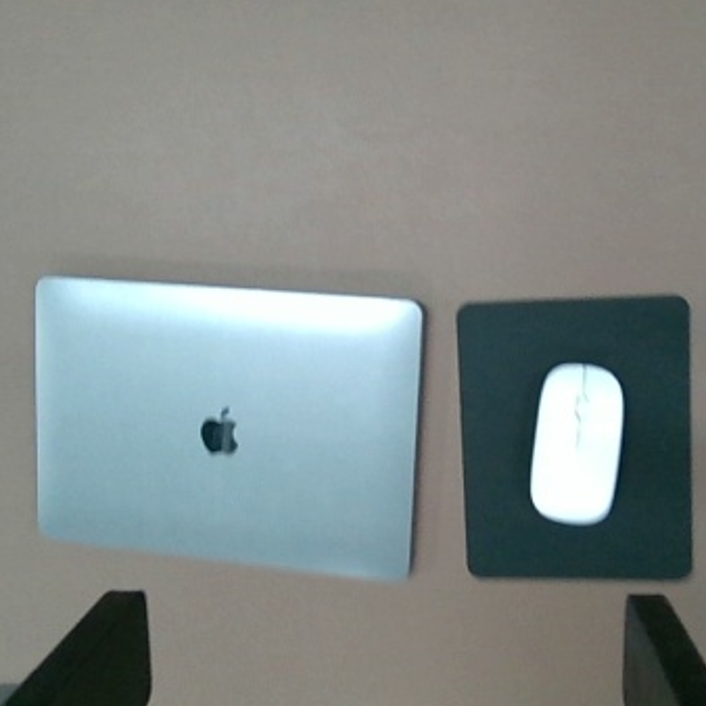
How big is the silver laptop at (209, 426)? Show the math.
Real span ≈ 30.5 cm
Edge pixels: (38, 415), (416, 440)
Apparent span = sqrt((416 - 38)^2 + (440 - 415)^2) = 379 px
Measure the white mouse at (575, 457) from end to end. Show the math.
Real span ≈ 11.5 cm
Edge pixels: (569, 522), (586, 364)
Apparent span = sqrt((586 - 569)^2 + (522 - 364)^2) = 159 px
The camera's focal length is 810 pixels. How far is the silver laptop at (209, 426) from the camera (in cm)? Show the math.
Distance from the camera = focal length * real span / apparent span = 810 * 30.5 / 379 = 65.2 cm
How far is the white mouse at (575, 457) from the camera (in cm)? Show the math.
Distance from the camera = focal length * real span / apparent span = 810 * 11.5 / 159 = 58.6 cm
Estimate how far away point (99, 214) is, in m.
0.62
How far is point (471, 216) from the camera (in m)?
0.58
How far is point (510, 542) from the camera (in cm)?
60.4
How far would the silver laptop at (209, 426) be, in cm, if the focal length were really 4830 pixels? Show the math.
Distance from the camera = focal length * real span / apparent span = 4830 * 30.5 / 379 = 388.7 cm
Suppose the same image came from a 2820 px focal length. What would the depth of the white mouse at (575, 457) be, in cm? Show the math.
Distance from the camera = focal length * real span / apparent span = 2820 * 11.5 / 159 = 204.0 cm
